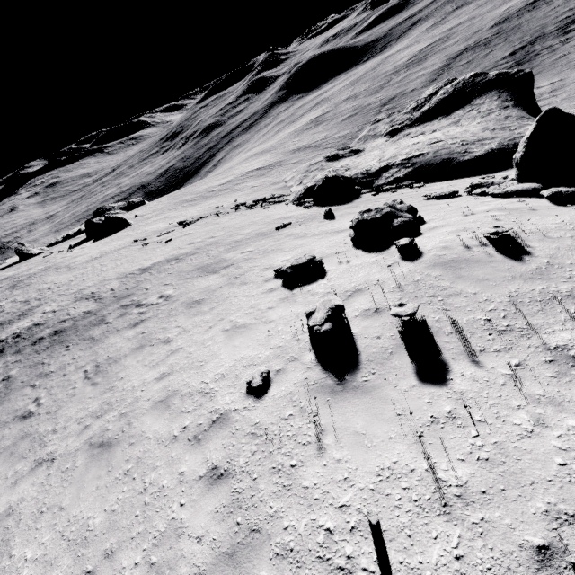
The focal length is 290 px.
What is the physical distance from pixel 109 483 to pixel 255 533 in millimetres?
3754

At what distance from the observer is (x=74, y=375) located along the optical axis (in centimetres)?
1065

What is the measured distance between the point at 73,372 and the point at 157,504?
28.4ft

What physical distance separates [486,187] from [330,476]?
48.2 feet

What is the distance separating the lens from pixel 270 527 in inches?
137

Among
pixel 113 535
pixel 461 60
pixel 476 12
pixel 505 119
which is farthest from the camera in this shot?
pixel 476 12

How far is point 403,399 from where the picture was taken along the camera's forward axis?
4.32m

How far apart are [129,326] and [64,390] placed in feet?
10.2

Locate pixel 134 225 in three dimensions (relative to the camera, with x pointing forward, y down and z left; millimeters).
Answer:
(39344, -8422, 20963)

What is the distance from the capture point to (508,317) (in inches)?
197

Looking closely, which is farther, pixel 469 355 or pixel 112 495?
pixel 112 495

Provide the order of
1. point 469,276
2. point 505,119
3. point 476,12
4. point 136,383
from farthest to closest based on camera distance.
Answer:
point 476,12, point 505,119, point 136,383, point 469,276

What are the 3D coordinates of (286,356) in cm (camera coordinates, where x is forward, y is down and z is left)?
(616, 147, 3)

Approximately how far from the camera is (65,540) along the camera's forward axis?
5020 millimetres

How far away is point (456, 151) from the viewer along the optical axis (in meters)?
20.8

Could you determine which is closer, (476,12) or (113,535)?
(113,535)

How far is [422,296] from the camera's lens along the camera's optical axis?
608cm

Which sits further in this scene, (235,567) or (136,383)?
(136,383)

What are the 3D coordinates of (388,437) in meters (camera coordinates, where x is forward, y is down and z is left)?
(3.83, 2.01, -1.35)

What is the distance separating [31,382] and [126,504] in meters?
10.0

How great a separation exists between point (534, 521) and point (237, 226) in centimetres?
2090

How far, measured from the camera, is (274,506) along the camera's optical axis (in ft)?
12.0

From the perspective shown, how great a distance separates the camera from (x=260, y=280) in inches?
430
